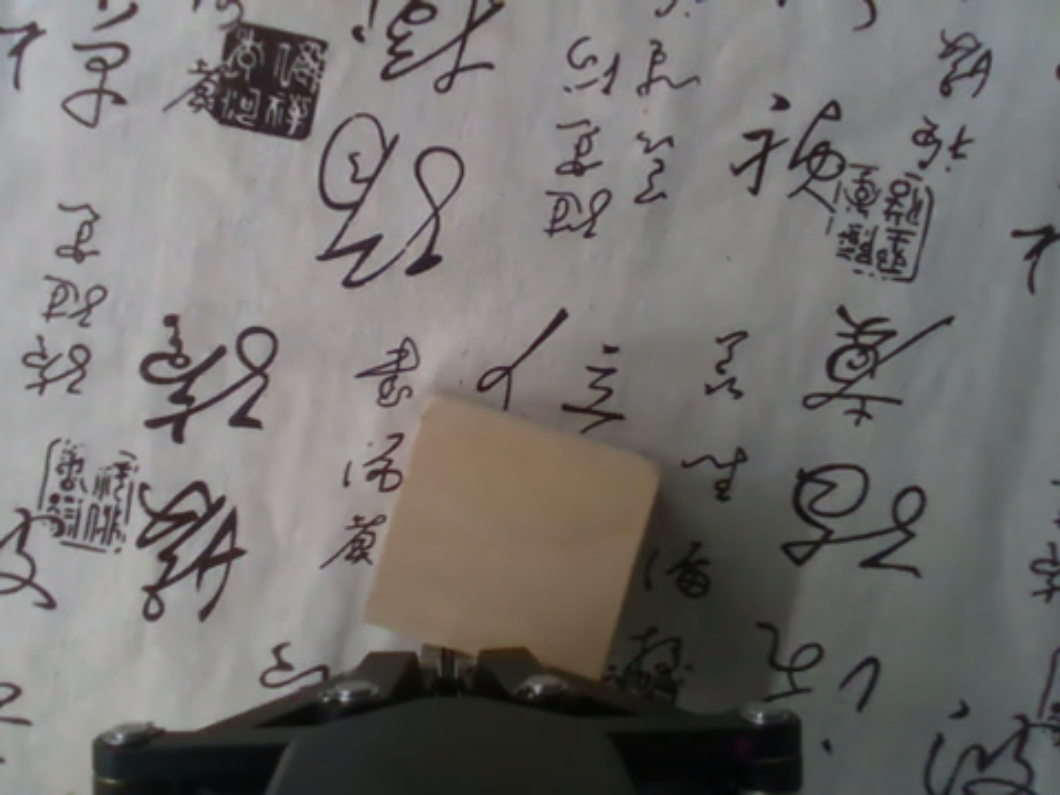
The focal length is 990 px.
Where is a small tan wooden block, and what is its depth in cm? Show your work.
Location: (520, 515)
Edge pixels: (396, 507), (629, 576)
Apparent size = √((629 - 396)² + (576 - 507)²) = 243 px
Actual size ≈ 6.0 cm
Depth = focal length × actual size / apparent size = 990 × 6.0 / 243 = 24.4 cm
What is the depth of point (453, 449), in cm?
24.7
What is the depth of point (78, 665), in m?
0.31
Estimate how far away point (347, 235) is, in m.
0.30
